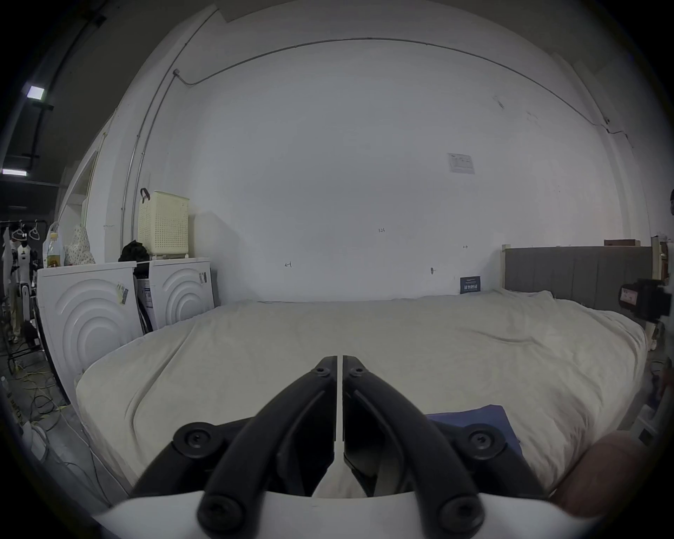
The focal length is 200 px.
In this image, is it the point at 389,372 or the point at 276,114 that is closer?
the point at 389,372

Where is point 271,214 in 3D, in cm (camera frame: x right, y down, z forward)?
(-46.8, -39.5, 133.7)

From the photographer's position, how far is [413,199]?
1.242m

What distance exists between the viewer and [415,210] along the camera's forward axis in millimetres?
1246

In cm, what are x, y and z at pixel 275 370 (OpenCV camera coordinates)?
(-16.2, 26.2, 46.3)

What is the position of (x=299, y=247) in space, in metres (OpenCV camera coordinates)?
(-0.259, -0.151, 1.333)

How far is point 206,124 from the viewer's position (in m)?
1.328

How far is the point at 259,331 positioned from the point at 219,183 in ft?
4.342

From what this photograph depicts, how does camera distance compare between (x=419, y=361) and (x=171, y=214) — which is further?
(x=171, y=214)

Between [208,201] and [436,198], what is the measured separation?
1777 millimetres

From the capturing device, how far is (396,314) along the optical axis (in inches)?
35.28

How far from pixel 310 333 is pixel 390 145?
132.8 cm

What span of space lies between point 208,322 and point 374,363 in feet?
2.612

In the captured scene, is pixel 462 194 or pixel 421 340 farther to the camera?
pixel 462 194

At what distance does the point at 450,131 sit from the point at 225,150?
1853 mm

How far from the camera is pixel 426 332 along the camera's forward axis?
0.652 meters

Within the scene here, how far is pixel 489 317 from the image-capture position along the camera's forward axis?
677mm

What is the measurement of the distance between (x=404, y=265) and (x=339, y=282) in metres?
0.448

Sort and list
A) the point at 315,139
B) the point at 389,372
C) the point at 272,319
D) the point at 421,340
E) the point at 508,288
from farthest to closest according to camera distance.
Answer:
1. the point at 315,139
2. the point at 508,288
3. the point at 272,319
4. the point at 421,340
5. the point at 389,372

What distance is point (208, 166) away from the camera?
1.361 m

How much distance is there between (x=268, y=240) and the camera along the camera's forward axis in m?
1.353

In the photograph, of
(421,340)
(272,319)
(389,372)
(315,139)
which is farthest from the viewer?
(315,139)

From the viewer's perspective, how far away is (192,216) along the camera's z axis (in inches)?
55.63
